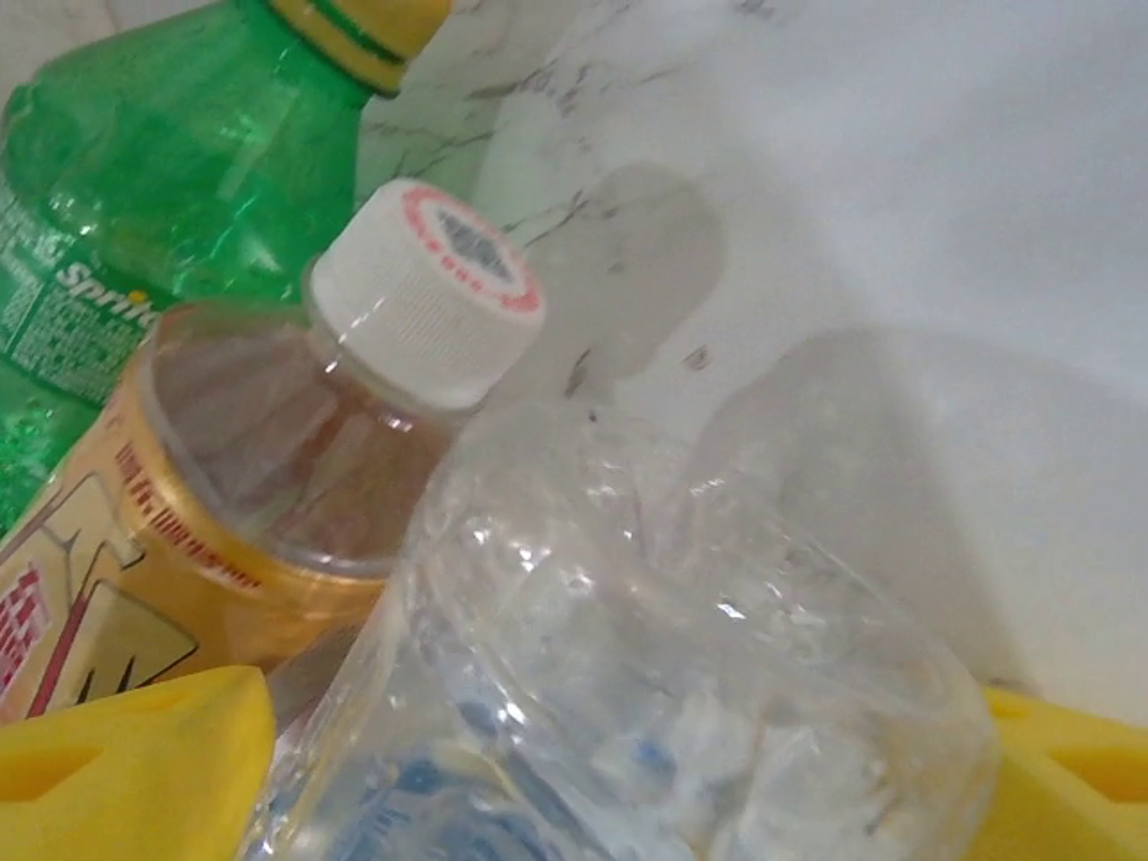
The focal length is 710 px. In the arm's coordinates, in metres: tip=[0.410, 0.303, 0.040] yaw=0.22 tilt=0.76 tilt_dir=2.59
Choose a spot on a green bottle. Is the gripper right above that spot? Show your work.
Green bottle: at (176, 156)
Going straight down, the gripper lands at: (578, 708)
Offset right in the image ~ -0.061 m
Offset up in the image ~ 0.082 m
Image right, in the arm's axes = (cos(yaw), sin(yaw)) = (cos(0.22), sin(0.22)) = (0.976, 0.218)
Image up, in the arm's axes = (-sin(yaw), cos(yaw)) = (-0.218, 0.976)
Move = offset right * image right + offset up * image up = -0.061 * (0.976, 0.218) + 0.082 * (-0.218, 0.976) = (-0.077, 0.067) m
New position = tip + move = (0.410, 0.303) + (-0.077, 0.067) = (0.333, 0.370) m
Distance to move = sqrt((-0.077)**2 + 0.067**2) = 0.102 m
Lined up (within 0.02 m)? 0.102 >= 0.02, so no
